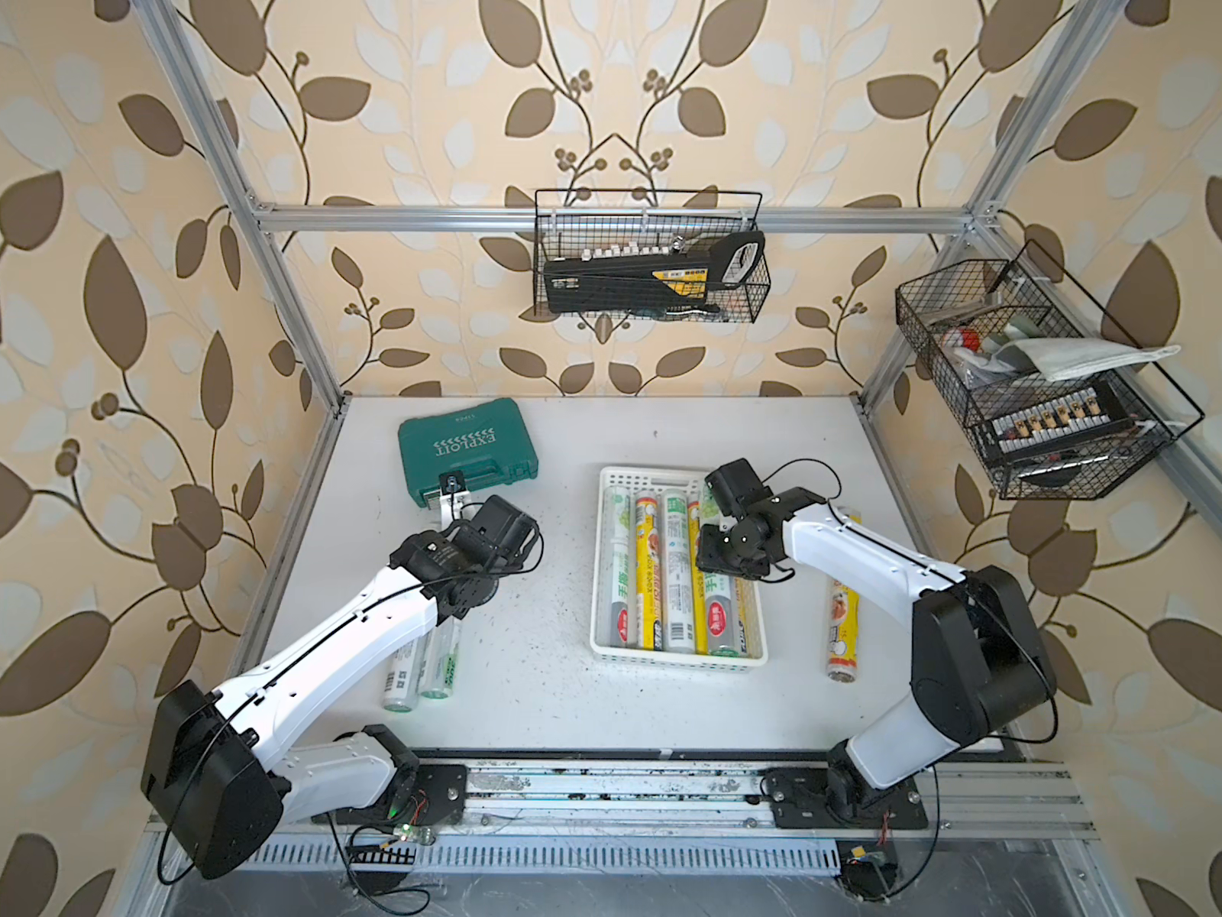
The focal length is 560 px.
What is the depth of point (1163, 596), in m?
0.65
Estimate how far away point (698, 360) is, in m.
1.19
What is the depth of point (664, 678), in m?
0.85
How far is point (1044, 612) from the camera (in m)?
0.82
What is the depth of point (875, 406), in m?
1.24
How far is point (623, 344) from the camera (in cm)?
114.6
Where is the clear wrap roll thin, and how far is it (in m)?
(439, 646), 0.845 m
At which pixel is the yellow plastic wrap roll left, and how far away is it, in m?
(649, 518), 0.993 m
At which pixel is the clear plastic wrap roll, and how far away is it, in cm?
(400, 693), 80.8 cm
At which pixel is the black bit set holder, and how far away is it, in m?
(1101, 409), 0.658 m
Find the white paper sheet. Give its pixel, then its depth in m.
(1053, 358), 0.649 m
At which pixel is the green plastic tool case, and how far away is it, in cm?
(488, 443), 108.3 cm
